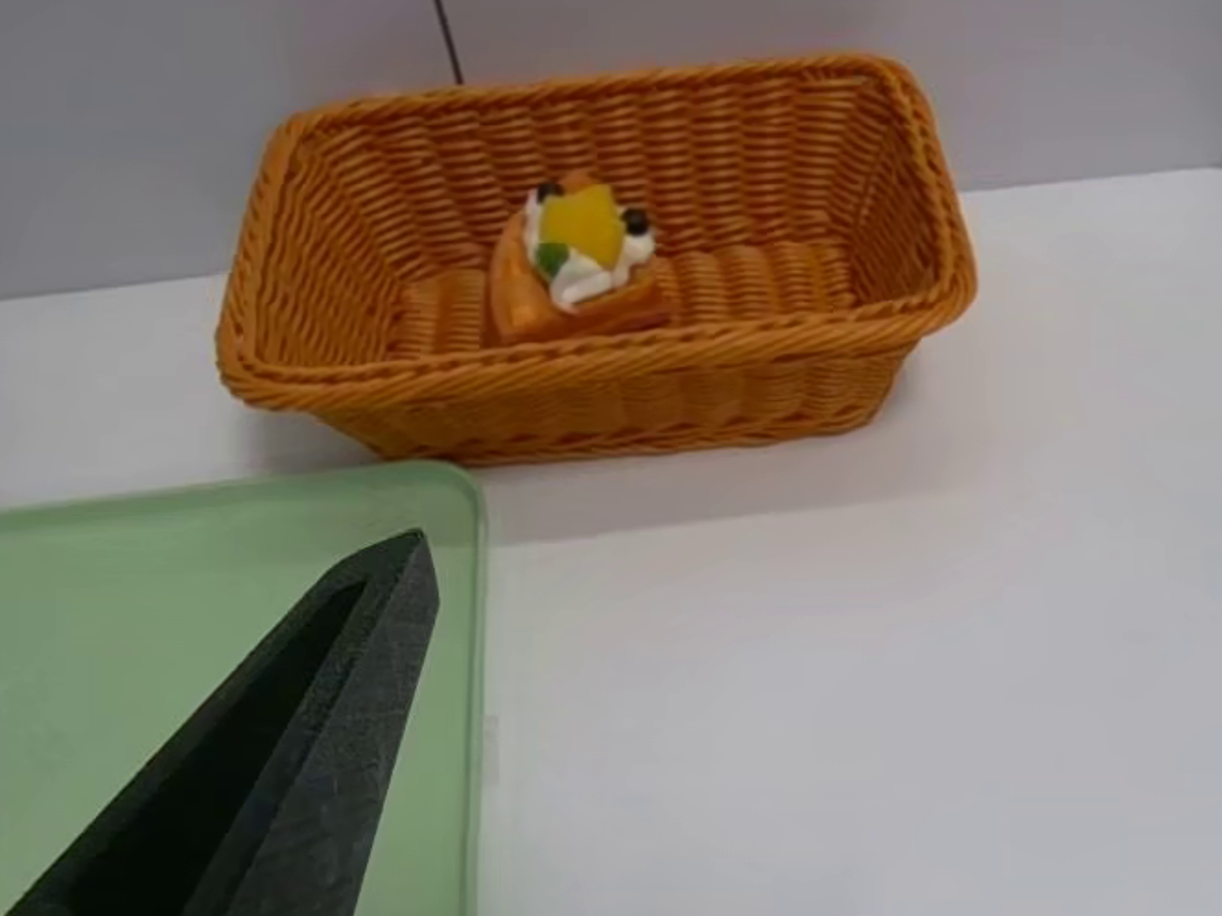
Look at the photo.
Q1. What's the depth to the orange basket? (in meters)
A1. The orange basket lies at roughly 0.57 m from the camera.

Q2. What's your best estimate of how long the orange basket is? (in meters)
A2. Measured end to end, the orange basket is approximately 0.29 m.

